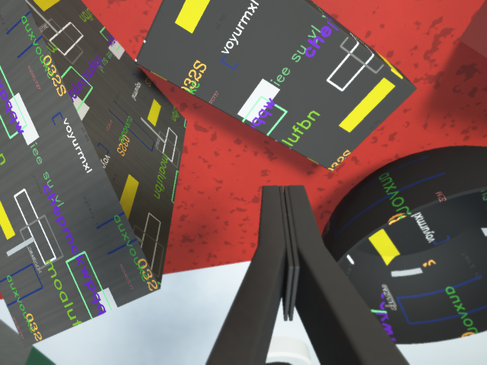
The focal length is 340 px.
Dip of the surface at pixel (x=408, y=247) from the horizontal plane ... 0°
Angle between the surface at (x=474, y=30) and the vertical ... 0°
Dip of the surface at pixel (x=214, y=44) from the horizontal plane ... 0°
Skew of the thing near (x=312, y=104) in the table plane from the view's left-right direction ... 33°
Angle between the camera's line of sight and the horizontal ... 49°
